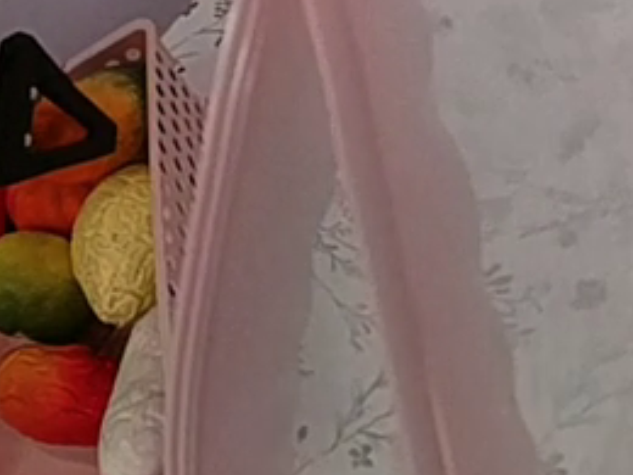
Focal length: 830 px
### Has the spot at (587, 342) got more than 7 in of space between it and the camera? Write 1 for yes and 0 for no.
1

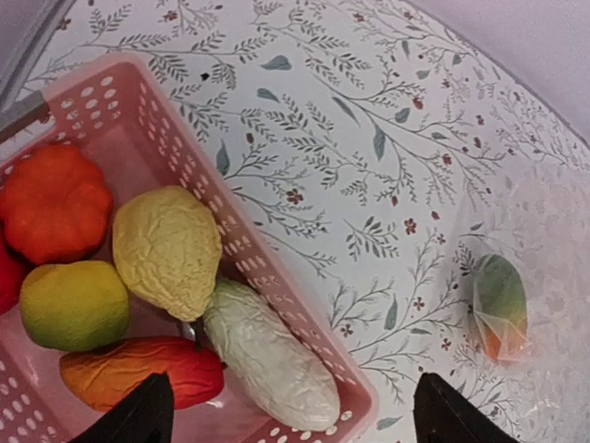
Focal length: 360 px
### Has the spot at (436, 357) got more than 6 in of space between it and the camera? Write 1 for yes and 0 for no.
1

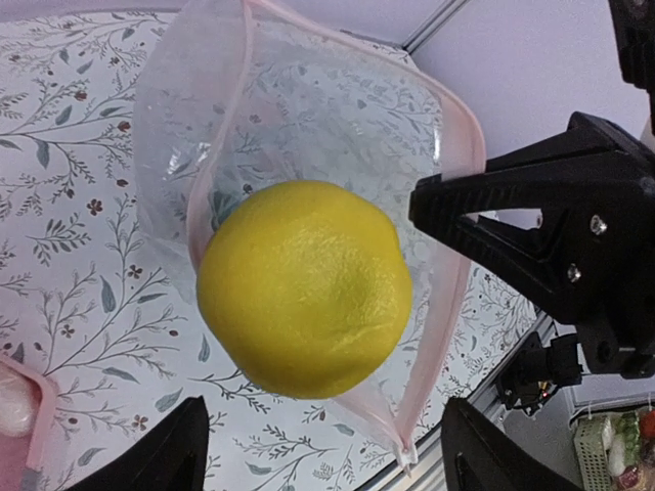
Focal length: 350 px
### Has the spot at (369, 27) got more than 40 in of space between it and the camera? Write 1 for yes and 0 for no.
0

